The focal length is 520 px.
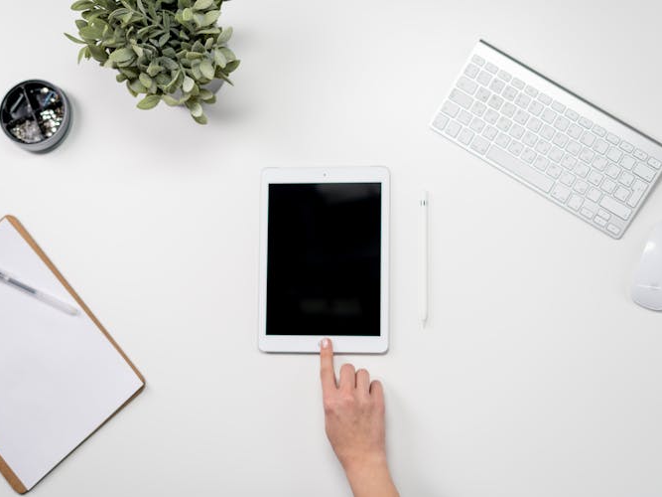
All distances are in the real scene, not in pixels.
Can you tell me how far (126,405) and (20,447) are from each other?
7.2 inches

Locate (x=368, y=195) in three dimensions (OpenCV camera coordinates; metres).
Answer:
(0.06, -0.08, 0.83)

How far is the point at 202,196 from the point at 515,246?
1.65ft

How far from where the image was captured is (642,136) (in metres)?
0.80

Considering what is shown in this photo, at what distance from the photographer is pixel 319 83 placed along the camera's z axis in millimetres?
851

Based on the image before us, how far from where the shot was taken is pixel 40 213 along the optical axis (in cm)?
87

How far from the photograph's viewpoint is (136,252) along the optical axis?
33.8 inches

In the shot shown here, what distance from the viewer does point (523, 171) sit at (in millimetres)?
820

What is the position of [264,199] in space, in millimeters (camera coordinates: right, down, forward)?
(-107, -79, 840)

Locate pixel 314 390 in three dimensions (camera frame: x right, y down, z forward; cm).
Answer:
(-3, 22, 83)

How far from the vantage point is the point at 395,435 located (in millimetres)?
807

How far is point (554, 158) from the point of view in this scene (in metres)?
0.82

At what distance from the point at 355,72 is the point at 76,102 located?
468 mm

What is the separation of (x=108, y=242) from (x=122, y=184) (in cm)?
10

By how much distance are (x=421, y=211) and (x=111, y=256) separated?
509mm

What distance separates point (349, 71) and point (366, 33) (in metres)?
0.07

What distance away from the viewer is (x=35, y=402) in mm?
842

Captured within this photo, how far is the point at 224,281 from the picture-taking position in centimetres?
84
